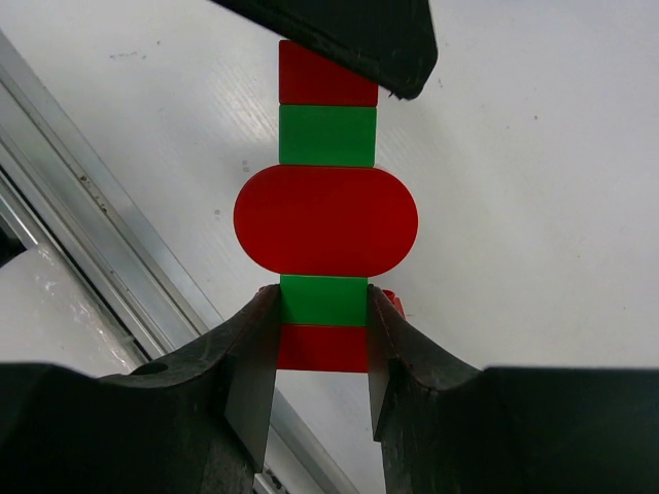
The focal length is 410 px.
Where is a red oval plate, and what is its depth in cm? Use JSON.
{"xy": [305, 220], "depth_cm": 13.6}
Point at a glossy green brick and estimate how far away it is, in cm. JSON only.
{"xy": [335, 136], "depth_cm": 12.9}
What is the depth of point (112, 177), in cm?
30.5
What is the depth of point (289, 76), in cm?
12.6
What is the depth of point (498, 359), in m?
0.298
